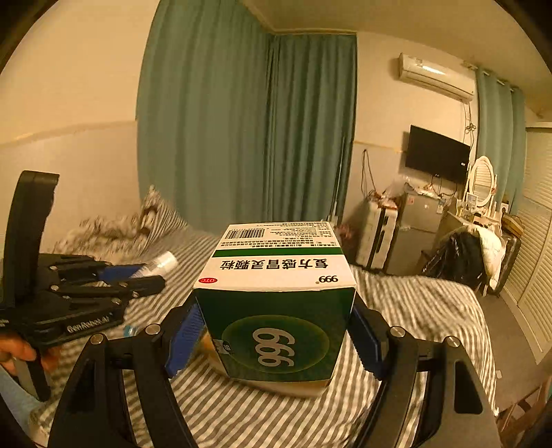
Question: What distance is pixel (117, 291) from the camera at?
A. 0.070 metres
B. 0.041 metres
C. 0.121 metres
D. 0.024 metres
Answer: C

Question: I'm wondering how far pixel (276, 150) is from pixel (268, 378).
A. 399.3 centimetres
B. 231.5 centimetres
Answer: B

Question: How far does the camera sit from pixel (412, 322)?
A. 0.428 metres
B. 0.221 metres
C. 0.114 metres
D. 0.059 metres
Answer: A

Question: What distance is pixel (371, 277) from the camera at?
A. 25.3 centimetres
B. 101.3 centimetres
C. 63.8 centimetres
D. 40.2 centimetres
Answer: C

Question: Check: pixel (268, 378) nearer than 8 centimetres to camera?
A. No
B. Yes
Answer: A

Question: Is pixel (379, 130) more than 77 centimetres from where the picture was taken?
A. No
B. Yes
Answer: B

